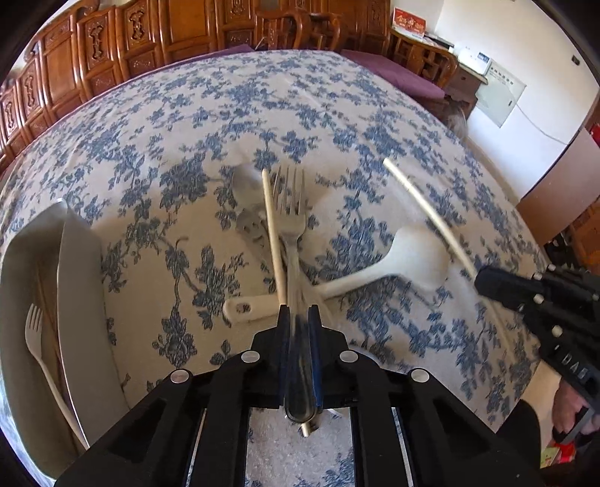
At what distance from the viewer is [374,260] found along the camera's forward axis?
16.8 centimetres

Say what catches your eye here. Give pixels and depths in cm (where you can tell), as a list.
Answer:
- metal fork (291, 217): 17.7 cm
- white utensil tray (75, 285)
- white plastic fork (36, 330)
- white plastic rice paddle (413, 259): 13.8 cm

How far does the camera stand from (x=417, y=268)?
13.8 centimetres

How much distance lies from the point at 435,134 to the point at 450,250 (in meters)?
0.23

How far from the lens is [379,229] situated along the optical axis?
183mm

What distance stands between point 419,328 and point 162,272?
191mm

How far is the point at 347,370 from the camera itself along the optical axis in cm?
7.3

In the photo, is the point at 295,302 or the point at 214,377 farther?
the point at 295,302

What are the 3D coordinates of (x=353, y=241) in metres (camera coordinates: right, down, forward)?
(0.041, -0.010, 0.174)

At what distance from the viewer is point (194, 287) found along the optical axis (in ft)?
0.47

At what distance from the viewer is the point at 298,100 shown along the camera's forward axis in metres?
0.27

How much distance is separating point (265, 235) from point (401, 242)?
3.80 inches

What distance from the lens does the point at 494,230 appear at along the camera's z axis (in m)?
0.21

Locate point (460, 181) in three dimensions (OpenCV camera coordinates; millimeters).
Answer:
(210, -95, 236)

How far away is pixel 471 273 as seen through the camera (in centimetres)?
17.3

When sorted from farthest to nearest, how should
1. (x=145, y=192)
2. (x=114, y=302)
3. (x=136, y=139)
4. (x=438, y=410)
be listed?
(x=136, y=139) > (x=145, y=192) > (x=114, y=302) > (x=438, y=410)

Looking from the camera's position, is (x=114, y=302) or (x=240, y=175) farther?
(x=240, y=175)

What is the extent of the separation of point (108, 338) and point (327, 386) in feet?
0.52
